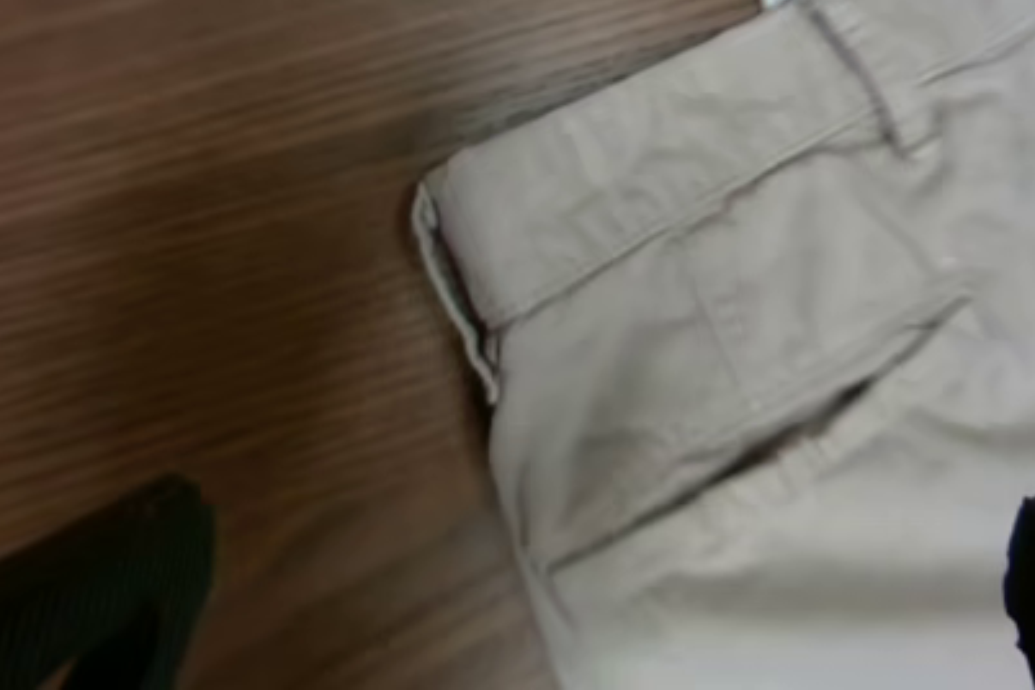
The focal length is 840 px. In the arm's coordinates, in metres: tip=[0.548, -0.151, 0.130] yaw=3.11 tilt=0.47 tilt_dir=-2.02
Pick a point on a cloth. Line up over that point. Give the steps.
Cloth: pixel (977, 248)
Spot straight below the gripper: (512, 337)
Gap right in the image ≈ 0.138 m
Gap up in the image ≈ 0.024 m
Image right, in the arm's axes = (cos(yaw), sin(yaw)) = (cos(3.11), sin(3.11)) = (-1.000, 0.032)
Image up, in the arm's axes = (-sin(yaw), cos(yaw)) = (-0.032, -1.000)
Move = gap right * image right + gap up * image up = 0.138 * (-1.000, 0.032) + 0.024 * (-0.032, -1.000) = (-0.139, -0.020) m
Goal = tip + move = (0.548, -0.151) + (-0.139, -0.020) = (0.409, -0.171) m
Length of the move = sqrt((-0.139)^2 + (-0.020)^2) = 0.140 m
Lined up before the move (within 0.02 m)? 0.140 >= 0.02, so no
